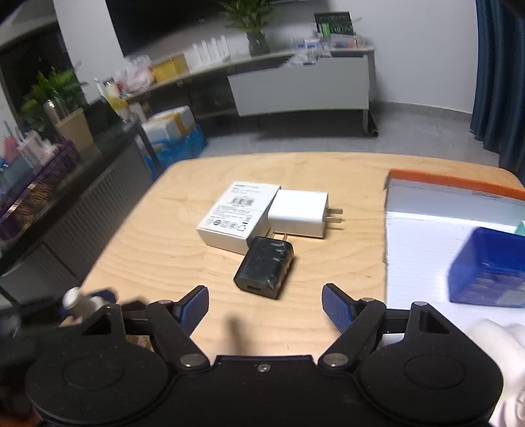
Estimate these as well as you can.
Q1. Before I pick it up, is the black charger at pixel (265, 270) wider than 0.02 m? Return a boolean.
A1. True

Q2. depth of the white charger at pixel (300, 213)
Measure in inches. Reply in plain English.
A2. The camera is separated from the white charger at pixel (300, 213) by 8.3 in.

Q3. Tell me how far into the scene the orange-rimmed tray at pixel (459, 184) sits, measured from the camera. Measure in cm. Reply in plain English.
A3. The distance from the camera to the orange-rimmed tray at pixel (459, 184) is 16.9 cm.

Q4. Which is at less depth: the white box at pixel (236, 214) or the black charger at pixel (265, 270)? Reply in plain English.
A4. Between the white box at pixel (236, 214) and the black charger at pixel (265, 270), the lens is nearest to the black charger.

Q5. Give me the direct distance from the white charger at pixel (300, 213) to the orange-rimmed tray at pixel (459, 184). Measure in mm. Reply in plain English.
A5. The segment joining the white charger at pixel (300, 213) and the orange-rimmed tray at pixel (459, 184) has a length of 157 mm.

